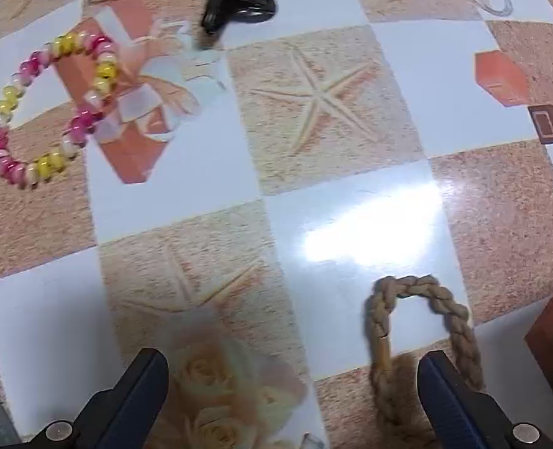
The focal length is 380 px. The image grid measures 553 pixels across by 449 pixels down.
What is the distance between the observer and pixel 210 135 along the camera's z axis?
0.14 m

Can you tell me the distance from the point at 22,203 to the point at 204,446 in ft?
0.39

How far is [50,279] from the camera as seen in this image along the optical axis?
5.02 inches

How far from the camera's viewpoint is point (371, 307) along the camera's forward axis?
0.13 meters

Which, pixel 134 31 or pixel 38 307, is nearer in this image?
pixel 38 307

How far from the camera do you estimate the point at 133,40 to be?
147mm

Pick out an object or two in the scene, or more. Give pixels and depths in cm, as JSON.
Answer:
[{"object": "table", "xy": [349, 200], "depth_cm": 13.3}]

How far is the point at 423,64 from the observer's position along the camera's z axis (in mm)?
144

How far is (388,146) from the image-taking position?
0.449 feet

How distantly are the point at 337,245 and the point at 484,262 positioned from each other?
0.189 feet

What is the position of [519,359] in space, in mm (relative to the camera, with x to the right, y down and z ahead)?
(95, 52, 122)

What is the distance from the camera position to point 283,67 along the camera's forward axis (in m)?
0.14

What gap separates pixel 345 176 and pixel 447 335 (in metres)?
0.07

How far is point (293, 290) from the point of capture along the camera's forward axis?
12.7 cm

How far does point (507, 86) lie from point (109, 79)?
170mm

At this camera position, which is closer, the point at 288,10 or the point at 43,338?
the point at 43,338

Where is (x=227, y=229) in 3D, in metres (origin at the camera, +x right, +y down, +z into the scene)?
(-0.017, 0.002, 0.131)
